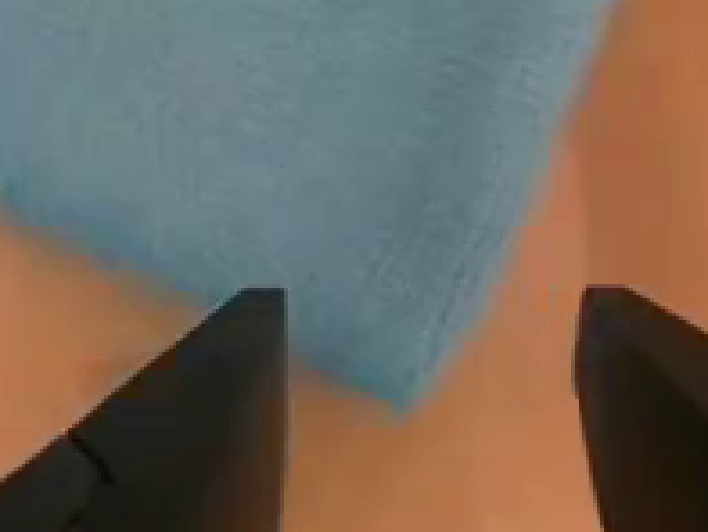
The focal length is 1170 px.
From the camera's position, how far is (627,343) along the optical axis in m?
0.095

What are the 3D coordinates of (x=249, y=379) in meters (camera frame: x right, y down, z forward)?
(-0.008, 0.008, 0.086)

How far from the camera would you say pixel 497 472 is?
149 millimetres

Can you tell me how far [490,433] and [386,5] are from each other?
54mm

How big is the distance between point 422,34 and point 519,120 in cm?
1.6

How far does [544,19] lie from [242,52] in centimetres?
3.7

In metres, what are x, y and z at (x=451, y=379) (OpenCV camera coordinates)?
(0.012, 0.014, 0.147)

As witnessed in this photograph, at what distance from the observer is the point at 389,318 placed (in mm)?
138

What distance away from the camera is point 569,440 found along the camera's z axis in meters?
0.151

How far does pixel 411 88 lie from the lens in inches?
5.42

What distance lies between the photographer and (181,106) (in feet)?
0.441

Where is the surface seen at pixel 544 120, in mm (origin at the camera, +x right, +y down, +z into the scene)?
(23, -18, 141)

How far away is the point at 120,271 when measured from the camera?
0.138 m

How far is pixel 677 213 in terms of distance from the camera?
15.2cm

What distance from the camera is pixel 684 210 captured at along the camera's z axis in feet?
0.500

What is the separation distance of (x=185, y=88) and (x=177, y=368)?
56 mm

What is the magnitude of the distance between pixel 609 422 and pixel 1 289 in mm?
72
